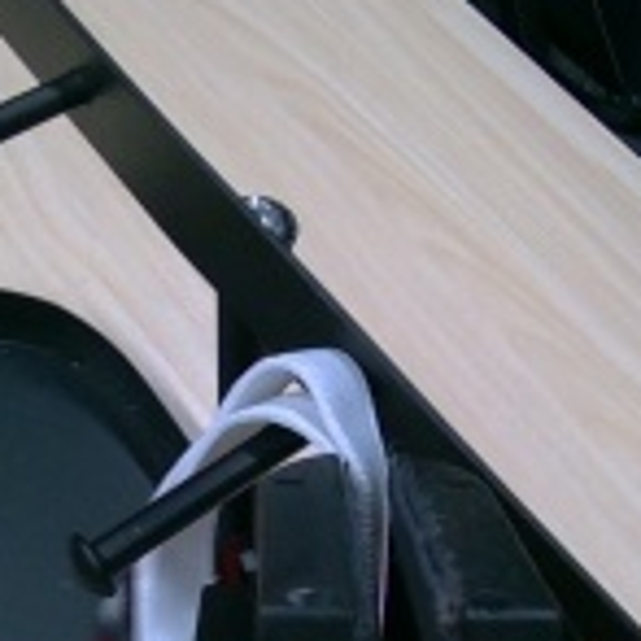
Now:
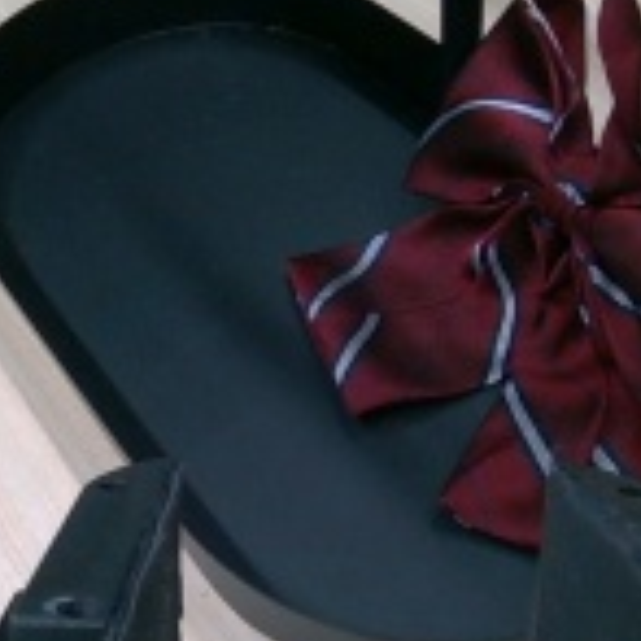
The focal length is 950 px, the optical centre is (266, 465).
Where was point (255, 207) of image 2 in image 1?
[17, 626]
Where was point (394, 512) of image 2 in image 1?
out of view
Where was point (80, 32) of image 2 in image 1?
out of view
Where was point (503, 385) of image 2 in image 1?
out of view
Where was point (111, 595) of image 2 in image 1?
on the gripper
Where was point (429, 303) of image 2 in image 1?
out of view
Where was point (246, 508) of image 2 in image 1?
out of view
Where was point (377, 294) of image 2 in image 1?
out of view
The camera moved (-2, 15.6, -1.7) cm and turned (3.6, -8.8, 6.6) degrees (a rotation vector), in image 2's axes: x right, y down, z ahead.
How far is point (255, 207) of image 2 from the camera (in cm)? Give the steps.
Match in image 1: (17, 626)
Lens distortion: small
Corrected for the turn = (17, 626) rotated by (-3.6, 8.8, -6.6) degrees = (189, 702)
Shift in y = 702 - 207 = 495 px
Pixels from centre = 702 - 465 = 237 px
Depth = (focal length · move down - pixels from centre · move ahead) / shift = (950 · 15.6 - 237 · (-1.7)) / 495 = (14820 - (-402.9)) / 495 = 15222.9 / 495 = 30.8 cm
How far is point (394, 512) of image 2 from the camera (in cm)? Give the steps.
Match in image 1: out of view, so can't triangulate
Depth by eye ≈ 24.0 cm
